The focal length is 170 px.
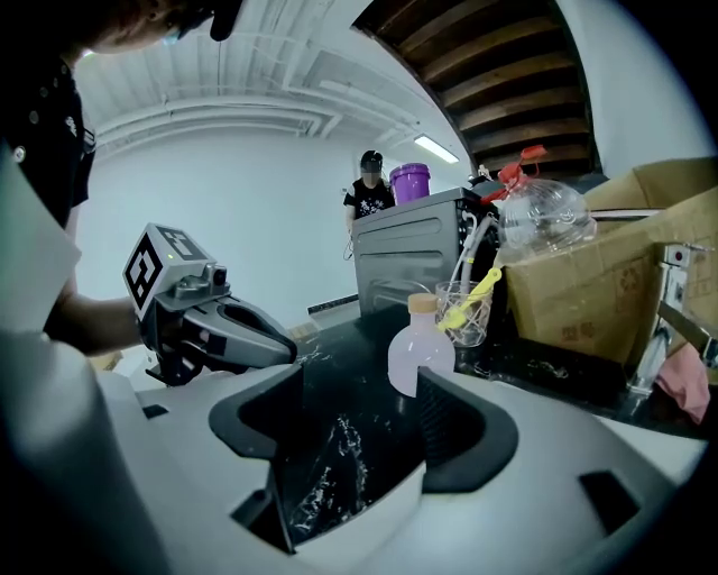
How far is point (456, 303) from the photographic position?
23.7 centimetres

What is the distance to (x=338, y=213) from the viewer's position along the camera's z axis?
2125 mm

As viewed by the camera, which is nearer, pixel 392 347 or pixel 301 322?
pixel 392 347

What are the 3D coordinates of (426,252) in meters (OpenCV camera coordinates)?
(0.206, -0.092, 0.493)

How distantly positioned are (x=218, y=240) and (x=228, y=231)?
0.453 feet

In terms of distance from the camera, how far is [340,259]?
2.215 meters

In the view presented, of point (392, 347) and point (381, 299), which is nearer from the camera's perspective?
point (392, 347)

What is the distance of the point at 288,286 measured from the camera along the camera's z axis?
6.129 ft

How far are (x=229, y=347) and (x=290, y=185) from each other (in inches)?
83.88

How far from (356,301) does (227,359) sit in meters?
2.245

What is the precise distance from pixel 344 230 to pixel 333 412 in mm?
2226

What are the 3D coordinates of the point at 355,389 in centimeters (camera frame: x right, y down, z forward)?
(-0.5, 12.8, 18.3)

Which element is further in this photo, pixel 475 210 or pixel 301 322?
pixel 301 322

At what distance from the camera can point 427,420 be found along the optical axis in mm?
70

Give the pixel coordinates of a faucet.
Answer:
(669, 302)

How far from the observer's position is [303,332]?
1758 mm

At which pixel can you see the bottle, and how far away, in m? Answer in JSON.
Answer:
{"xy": [422, 350], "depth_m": 0.159}

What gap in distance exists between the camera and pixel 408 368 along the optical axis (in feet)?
0.539

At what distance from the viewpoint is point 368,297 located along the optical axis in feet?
2.623
